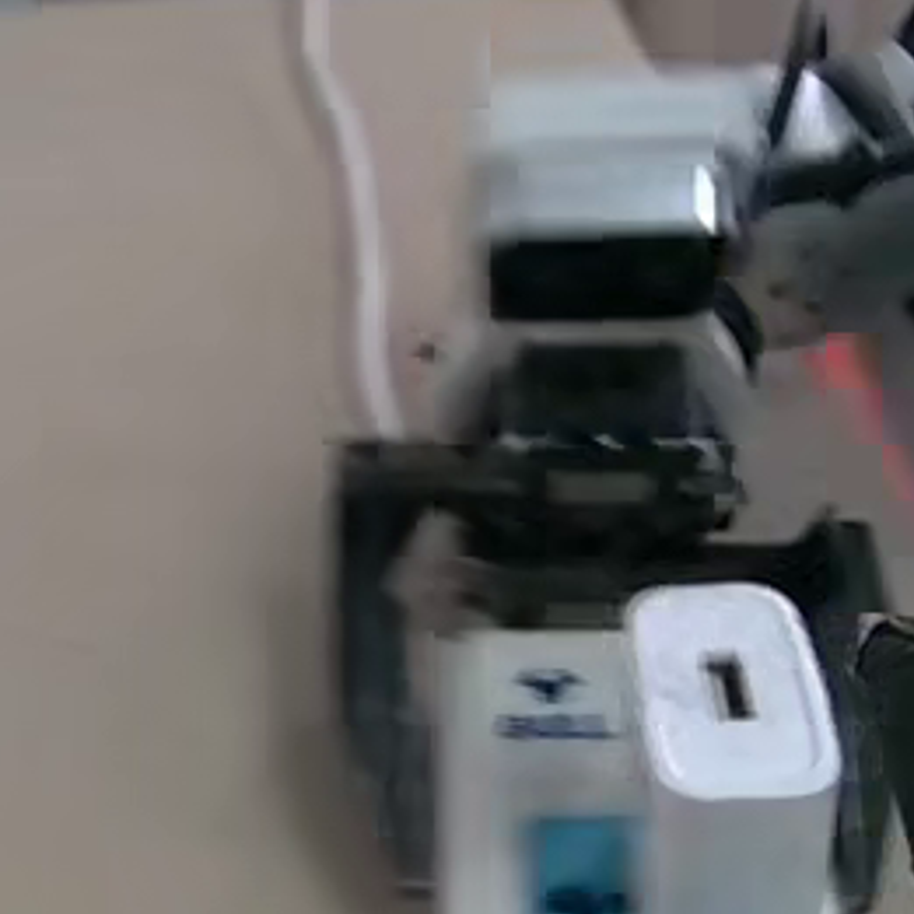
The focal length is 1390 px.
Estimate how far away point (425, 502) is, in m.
0.28
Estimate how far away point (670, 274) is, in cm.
25.0
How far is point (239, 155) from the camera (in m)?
0.54
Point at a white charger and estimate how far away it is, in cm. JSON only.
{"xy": [737, 747], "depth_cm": 18.1}
